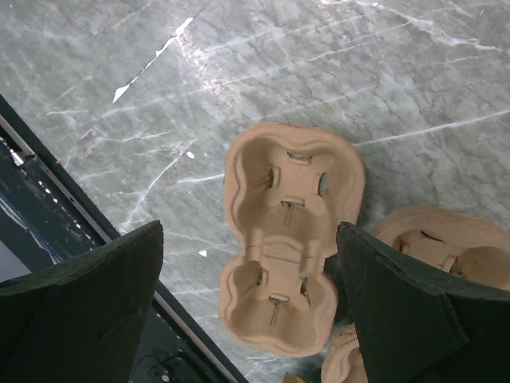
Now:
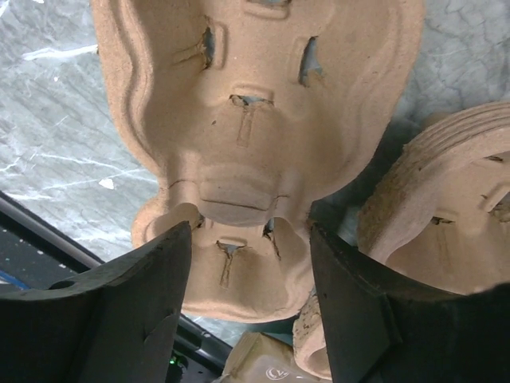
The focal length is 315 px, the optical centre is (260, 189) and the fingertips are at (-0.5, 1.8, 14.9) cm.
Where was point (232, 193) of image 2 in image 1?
[280, 252]
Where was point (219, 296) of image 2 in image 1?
[269, 333]
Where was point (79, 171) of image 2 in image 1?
[188, 244]
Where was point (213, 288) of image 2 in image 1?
[265, 327]
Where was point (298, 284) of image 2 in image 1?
[321, 321]
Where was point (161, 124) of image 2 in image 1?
[245, 215]
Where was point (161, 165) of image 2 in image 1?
[243, 235]
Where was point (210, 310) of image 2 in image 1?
[262, 343]
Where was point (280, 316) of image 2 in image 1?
[311, 351]
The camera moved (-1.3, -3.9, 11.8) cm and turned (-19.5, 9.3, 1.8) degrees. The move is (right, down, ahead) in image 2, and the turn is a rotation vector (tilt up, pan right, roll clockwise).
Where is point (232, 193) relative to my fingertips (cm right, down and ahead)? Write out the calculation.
Match in image 1: (280, 252)
Lens distortion: small
Without the rotation = (280, 252) rotated by (19.5, -9.3, -1.8) degrees = (229, 144)
Disparity in y = 144 - 193 = -49 px
Pixels from centre = 144 - 189 = -45 px
Depth = (focal length * move down - pixels from centre * move ahead) / disparity = (315 * (-3.9) - (-45) * 11.8) / (-49) = (-1228.5 - (-531)) / (-49) = -697.5 / (-49) = 14.2 cm
Right of the camera = (x - centre x) * depth / focal length = (232 - 260) * 14.2 / 315 = -1.3 cm
Down from the camera = (y - centre y) * depth / focal length = (193 - 189) * 14.2 / 315 = 0.2 cm
Offset = (right, down, depth) - fingertips = (-1.3, 0.2, 14.2) - (-0.5, 1.8, 14.9) = (-0.8, -1.6, -0.7) cm
Between the fingers? maybe
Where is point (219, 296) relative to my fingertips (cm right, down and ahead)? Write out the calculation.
Match in image 1: (269, 333)
Lens distortion: small
Without the rotation = (269, 333) rotated by (19.5, -9.3, -1.8) degrees = (221, 218)
Disparity in y = 218 - 296 = -78 px
Pixels from centre = 218 - 189 = 29 px
Depth = (focal length * move down - pixels from centre * move ahead) / disparity = (315 * (-3.9) - 29 * 11.8) / (-78) = (-1228.5 - 342.2) / (-78) = -1570.7 / (-78) = 20.1 cm
Right of the camera = (x - centre x) * depth / focal length = (219 - 260) * 20.1 / 315 = -2.6 cm
Down from the camera = (y - centre y) * depth / focal length = (296 - 189) * 20.1 / 315 = 6.8 cm
Offset = (right, down, depth) - fingertips = (-2.6, 6.8, 20.1) - (-0.5, 1.8, 14.9) = (-2.1, 5.0, 5.2) cm
Between the fingers? no
